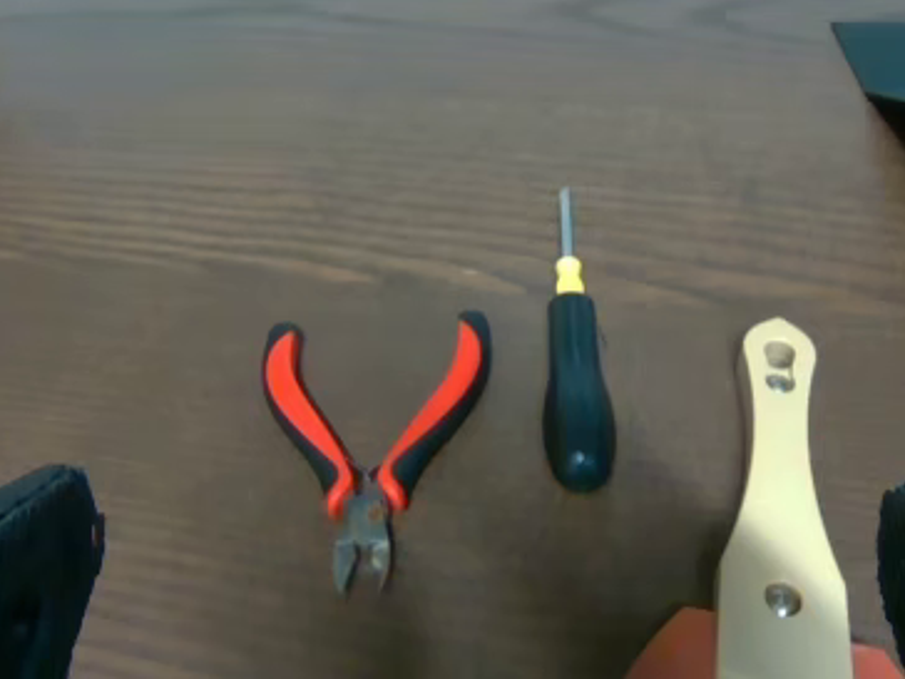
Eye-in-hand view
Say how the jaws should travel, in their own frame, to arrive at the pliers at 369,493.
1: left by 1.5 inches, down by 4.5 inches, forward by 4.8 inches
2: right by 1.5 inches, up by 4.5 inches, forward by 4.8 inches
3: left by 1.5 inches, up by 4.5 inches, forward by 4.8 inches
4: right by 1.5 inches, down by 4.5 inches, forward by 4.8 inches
1
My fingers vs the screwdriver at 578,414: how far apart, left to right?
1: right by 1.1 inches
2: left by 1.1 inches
1
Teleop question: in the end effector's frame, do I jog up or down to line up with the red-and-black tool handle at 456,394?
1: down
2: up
1
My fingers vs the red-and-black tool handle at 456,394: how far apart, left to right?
left by 0.5 inches
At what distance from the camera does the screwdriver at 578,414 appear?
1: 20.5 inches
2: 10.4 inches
2
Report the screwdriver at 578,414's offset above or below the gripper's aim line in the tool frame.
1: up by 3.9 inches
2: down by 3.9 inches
2
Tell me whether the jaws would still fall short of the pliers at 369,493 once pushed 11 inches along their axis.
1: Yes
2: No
2
